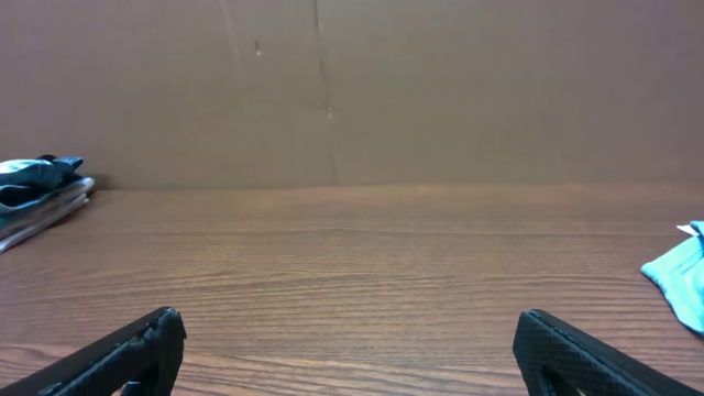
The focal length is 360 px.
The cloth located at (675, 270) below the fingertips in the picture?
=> no
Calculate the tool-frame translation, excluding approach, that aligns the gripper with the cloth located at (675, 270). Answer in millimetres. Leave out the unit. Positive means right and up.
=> (+328, -144)
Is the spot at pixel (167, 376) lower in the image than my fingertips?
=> yes
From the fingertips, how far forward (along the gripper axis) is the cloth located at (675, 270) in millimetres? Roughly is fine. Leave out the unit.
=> 224
